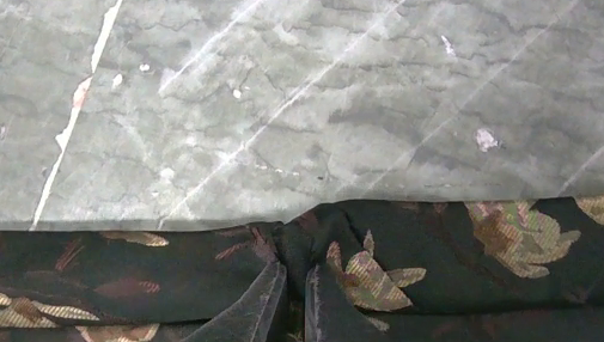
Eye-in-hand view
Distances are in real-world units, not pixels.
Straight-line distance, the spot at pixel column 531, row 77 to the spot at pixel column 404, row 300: 8 cm.
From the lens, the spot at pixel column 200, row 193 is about 16 cm away.
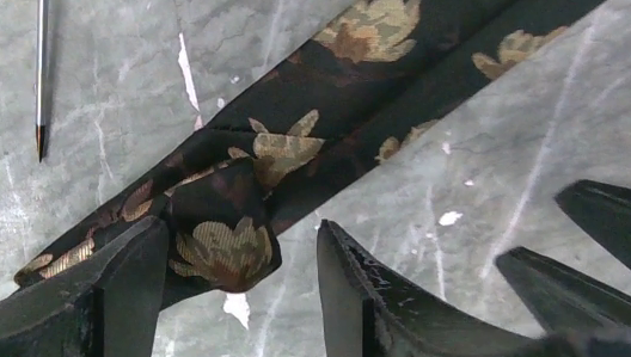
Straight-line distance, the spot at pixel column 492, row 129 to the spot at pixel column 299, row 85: 7 cm.
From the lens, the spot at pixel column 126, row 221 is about 16 cm away.
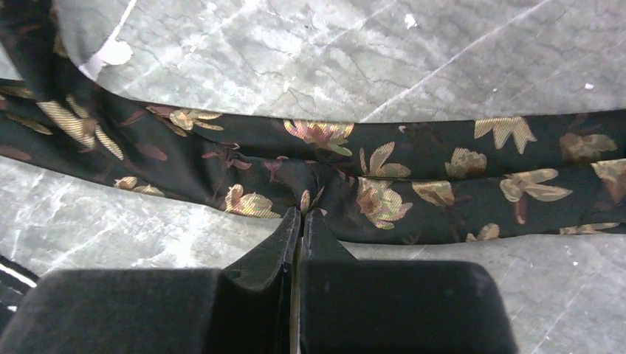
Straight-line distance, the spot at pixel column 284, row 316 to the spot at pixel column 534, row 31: 18 cm.
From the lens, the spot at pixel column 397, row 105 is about 16 cm away.
